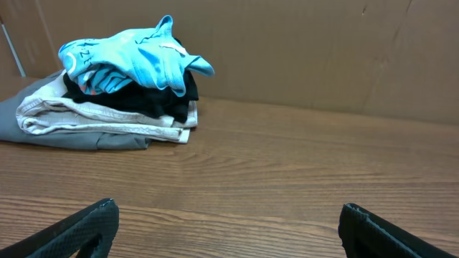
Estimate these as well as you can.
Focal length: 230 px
how far is the blue cloth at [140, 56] off the gripper centerline, left or right? A rough figure will do.
Answer: 14 centimetres left
Determine the axial distance between the fingertips and the blue cloth. A rough figure will do.
Answer: 32 centimetres
